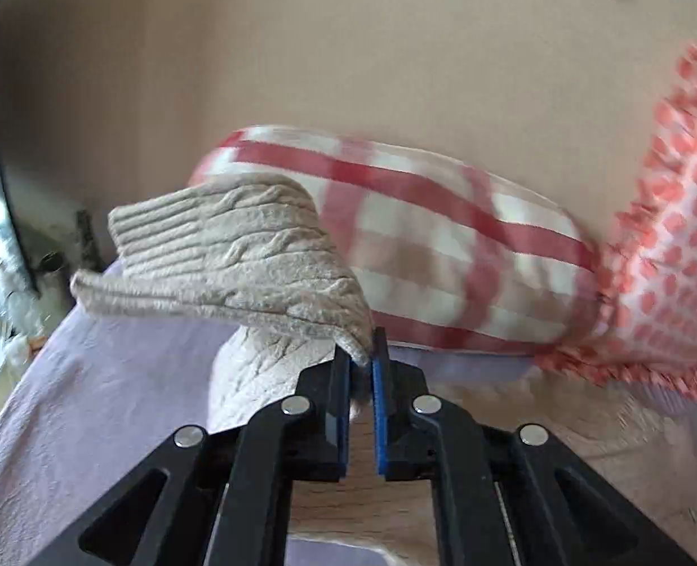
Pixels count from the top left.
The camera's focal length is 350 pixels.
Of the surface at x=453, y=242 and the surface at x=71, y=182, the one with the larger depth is the surface at x=71, y=182.
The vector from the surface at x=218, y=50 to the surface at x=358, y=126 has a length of 21.2 cm.
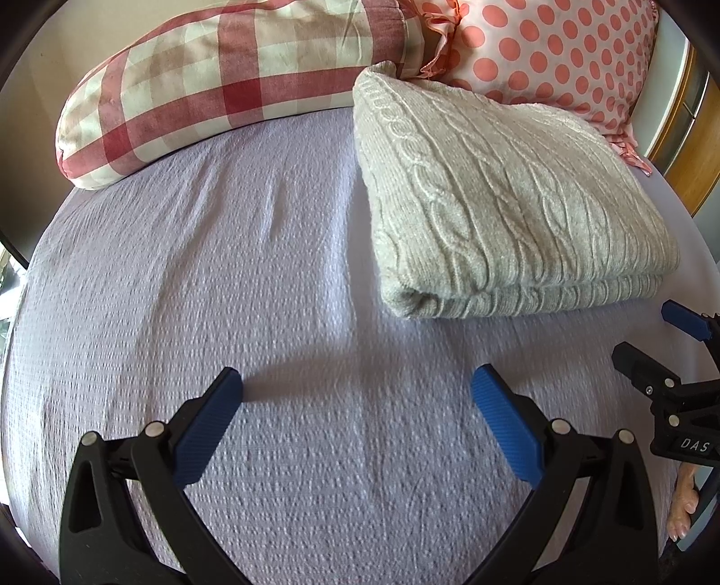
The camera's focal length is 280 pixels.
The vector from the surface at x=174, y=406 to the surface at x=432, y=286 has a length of 13.1 cm.
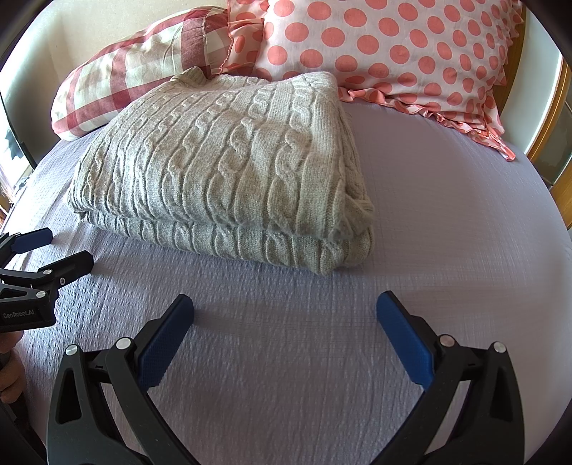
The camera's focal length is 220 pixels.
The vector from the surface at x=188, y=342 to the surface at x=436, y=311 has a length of 15.2 cm.
